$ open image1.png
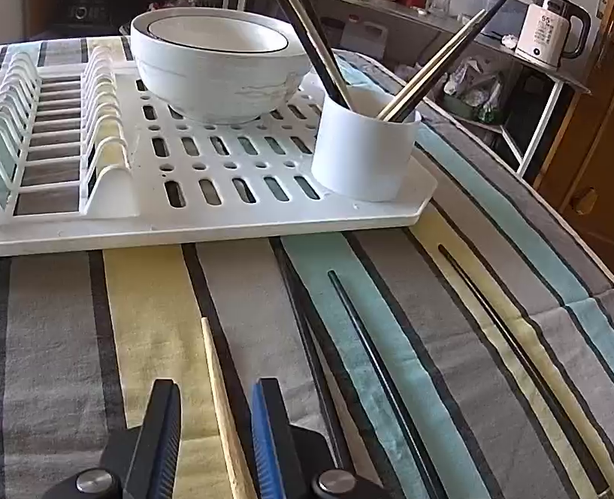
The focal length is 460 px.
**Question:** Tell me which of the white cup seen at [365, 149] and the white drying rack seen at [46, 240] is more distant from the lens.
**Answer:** the white cup

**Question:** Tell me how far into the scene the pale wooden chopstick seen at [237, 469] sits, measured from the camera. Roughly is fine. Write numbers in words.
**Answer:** sixteen centimetres

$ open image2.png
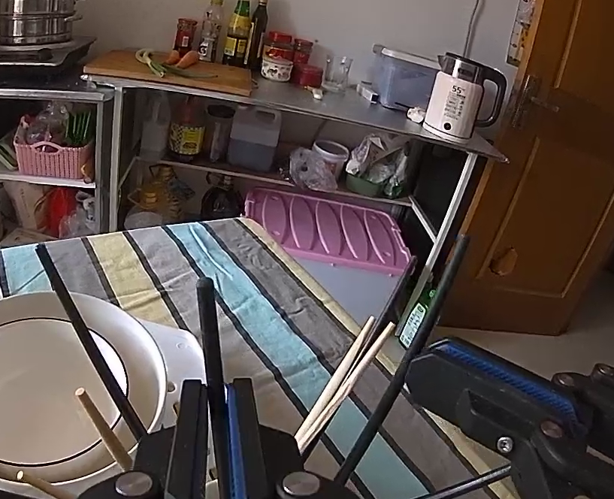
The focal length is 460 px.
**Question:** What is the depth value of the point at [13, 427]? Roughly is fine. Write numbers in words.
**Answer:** twenty-one centimetres

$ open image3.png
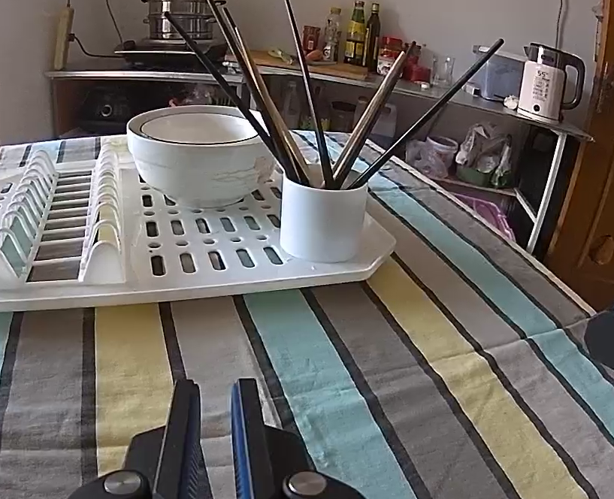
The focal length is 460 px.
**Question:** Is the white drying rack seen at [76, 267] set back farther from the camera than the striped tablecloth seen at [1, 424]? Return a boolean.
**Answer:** true

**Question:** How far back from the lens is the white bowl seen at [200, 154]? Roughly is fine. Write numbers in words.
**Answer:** thirty-seven centimetres

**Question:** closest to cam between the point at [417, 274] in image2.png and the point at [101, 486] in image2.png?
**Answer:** the point at [101, 486] in image2.png

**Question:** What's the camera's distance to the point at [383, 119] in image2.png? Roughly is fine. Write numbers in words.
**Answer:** one hundred twenty-six centimetres

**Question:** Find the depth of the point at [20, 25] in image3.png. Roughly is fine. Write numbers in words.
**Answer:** one hundred fifteen centimetres

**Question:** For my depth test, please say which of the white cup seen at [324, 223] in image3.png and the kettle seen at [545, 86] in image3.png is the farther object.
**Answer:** the kettle

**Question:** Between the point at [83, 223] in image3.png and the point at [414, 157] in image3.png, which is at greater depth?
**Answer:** the point at [414, 157] in image3.png

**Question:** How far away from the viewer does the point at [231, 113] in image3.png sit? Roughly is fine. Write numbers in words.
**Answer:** forty-eight centimetres

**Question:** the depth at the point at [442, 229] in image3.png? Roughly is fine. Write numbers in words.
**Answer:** forty-eight centimetres

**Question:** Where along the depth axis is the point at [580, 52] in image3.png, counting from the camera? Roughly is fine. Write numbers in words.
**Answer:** one hundred fifty-three centimetres

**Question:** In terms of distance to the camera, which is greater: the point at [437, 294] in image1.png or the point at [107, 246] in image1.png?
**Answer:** the point at [437, 294] in image1.png

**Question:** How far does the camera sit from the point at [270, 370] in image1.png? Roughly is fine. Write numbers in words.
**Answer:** twenty centimetres

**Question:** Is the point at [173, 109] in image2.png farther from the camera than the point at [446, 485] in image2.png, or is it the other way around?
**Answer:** the point at [173, 109] in image2.png

